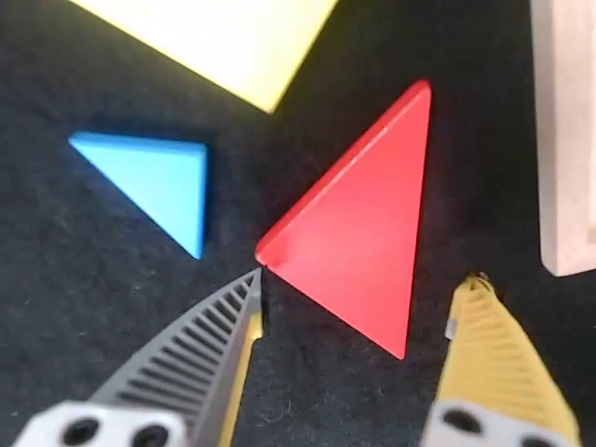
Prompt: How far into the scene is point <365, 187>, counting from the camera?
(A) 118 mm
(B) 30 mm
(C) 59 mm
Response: (A) 118 mm

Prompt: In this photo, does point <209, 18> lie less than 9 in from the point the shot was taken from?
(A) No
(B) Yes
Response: (B) Yes

